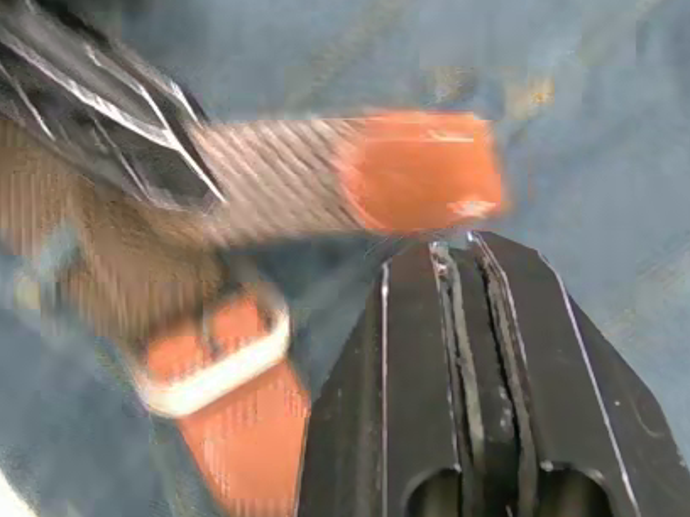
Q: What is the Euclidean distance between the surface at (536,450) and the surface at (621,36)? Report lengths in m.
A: about 0.193m
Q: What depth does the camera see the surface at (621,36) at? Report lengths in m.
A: about 0.210m
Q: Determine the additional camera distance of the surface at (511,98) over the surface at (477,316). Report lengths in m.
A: about 0.140m
